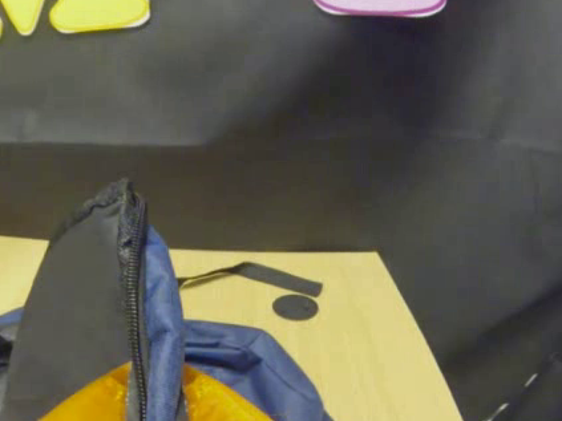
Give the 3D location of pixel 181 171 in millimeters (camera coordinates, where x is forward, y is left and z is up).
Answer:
(574, 132, 60)

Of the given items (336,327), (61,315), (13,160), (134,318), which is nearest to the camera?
(134,318)

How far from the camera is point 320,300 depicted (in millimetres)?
543

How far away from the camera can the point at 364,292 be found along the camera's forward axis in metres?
0.565

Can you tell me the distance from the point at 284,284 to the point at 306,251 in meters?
0.102

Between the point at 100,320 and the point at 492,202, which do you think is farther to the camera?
the point at 492,202

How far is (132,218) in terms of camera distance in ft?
0.530

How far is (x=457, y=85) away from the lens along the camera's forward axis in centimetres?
51.6

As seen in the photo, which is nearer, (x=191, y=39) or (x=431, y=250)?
(x=191, y=39)

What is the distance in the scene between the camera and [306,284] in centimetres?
57.6

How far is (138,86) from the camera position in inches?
20.77

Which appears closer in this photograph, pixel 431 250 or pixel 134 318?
pixel 134 318

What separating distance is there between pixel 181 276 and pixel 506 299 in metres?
0.505

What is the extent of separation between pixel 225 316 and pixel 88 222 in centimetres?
36.1

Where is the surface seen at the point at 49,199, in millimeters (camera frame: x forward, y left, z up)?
(595, 346, 20)

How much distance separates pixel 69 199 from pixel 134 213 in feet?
1.637

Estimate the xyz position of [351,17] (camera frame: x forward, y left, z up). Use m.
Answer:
(0.480, -0.100, 0.257)

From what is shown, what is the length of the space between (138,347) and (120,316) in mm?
16

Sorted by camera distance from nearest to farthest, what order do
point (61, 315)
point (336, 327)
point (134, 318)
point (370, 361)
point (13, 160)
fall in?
point (134, 318)
point (61, 315)
point (370, 361)
point (336, 327)
point (13, 160)

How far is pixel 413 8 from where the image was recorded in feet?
1.516

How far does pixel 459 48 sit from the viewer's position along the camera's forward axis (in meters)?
0.494

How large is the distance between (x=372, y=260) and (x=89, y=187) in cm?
43.5

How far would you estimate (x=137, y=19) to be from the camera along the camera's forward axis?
49.9 centimetres
